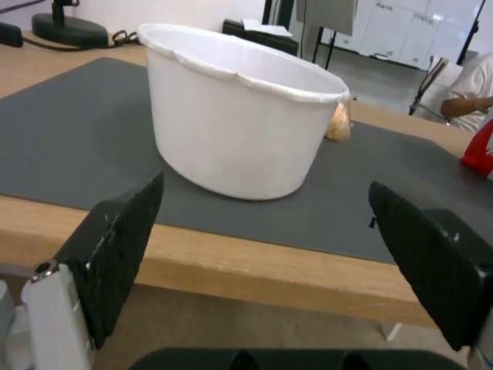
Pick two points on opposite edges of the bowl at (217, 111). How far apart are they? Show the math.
Physical span ≈ 17.3 cm
Edge pixels: (149, 90), (320, 145)
Span in the image = √((320 - 149)² + (145 - 90)²) = 180 px
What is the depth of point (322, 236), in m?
0.240
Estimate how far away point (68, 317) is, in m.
0.061
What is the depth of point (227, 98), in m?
0.194
